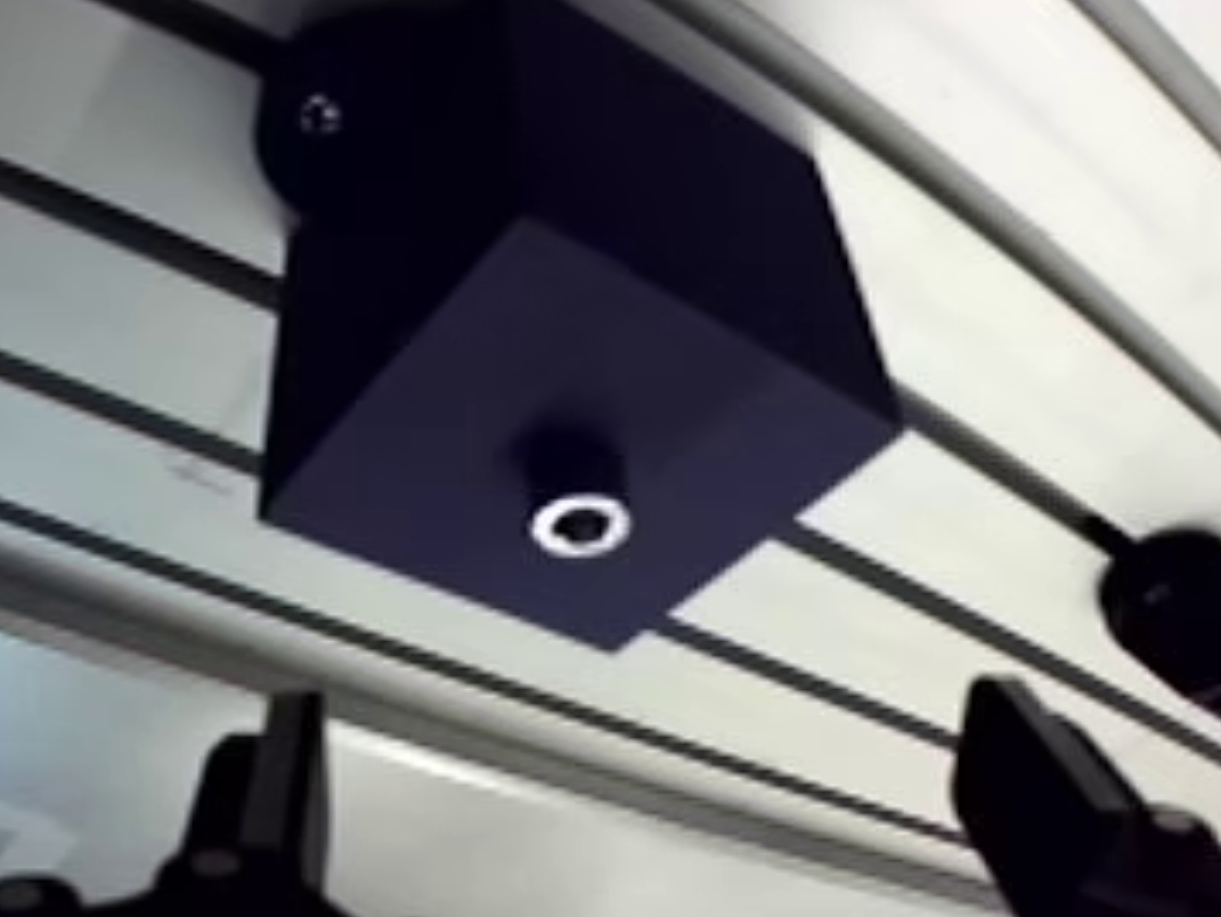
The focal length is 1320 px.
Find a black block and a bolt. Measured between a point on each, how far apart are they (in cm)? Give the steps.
Black block: pixel (548, 282), depth ~ 17.2 cm
Bolt: pixel (583, 525), depth ~ 20.3 cm
Difference across the image ~ 3.3 cm
Depth difference = 20.3 - 17.2 = 3.1 cm
Straight-line distance = sqrt(difference across the image**2 + depth difference**2) = sqrt(3.3**2 + 3.1**2) = 4.5 cm
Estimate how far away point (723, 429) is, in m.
0.195
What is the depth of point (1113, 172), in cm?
23.1
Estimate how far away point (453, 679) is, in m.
0.385
